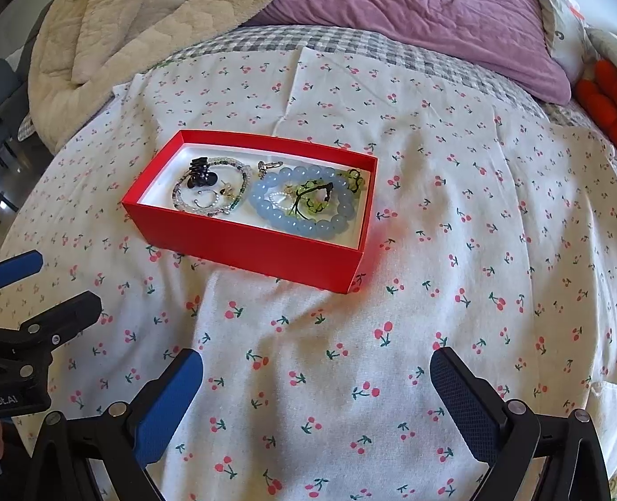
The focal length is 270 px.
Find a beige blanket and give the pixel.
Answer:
(138, 18)

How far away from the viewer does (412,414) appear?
14.8cm

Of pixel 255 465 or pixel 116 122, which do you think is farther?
pixel 116 122

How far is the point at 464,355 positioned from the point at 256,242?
0.551 ft

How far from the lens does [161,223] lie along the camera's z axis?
17.7cm

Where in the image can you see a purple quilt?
(427, 18)

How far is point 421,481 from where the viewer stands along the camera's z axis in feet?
0.383

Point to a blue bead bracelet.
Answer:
[289, 222]

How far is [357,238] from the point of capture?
6.92 inches

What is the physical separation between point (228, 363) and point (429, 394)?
0.142m

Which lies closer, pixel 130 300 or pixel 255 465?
pixel 255 465

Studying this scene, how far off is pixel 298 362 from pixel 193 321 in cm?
8.4

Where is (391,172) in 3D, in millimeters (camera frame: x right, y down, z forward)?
(82, -80, 257)

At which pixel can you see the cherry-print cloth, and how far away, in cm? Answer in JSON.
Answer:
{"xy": [493, 249], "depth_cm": 20.9}

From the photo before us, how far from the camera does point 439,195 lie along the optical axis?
232 mm

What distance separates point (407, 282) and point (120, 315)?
0.233 metres

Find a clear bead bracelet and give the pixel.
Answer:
(182, 191)

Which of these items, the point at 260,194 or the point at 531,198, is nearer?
the point at 260,194

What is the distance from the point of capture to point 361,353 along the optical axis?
6.70 inches

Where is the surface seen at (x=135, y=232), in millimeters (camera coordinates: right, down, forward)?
(-163, -20, 221)

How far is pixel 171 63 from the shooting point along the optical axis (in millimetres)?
362

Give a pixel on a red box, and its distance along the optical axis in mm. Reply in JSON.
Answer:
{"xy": [245, 244], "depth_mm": 173}

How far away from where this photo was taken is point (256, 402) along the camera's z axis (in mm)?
159
